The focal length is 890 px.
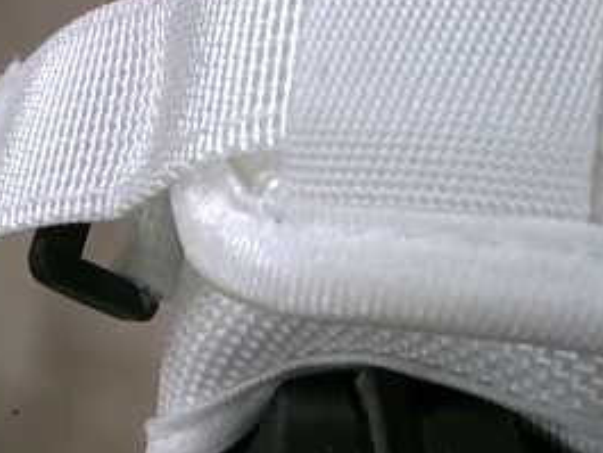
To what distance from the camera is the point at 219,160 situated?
70 mm

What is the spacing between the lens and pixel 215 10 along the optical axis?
0.076m

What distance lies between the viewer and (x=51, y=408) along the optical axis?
13.9 centimetres

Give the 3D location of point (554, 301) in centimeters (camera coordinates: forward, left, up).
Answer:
(6.1, -1.7, -0.5)

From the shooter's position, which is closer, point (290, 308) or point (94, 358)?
point (290, 308)

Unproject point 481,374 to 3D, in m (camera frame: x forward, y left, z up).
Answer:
(0.068, -0.014, -0.011)

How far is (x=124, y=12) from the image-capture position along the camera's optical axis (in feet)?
0.290

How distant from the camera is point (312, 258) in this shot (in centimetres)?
6.4

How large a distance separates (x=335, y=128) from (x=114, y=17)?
0.032m

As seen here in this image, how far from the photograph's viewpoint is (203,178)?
0.071 m

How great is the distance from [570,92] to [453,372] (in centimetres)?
2.2

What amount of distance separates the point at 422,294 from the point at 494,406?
0.044ft

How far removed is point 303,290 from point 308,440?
0.012 metres

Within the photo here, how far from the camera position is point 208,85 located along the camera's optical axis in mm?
73

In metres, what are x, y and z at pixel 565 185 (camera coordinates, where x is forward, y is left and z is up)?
(0.063, -0.018, 0.003)

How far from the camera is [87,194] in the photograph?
78 millimetres

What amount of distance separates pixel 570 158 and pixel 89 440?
0.094 m

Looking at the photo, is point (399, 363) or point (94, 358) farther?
point (94, 358)

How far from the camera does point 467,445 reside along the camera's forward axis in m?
0.065
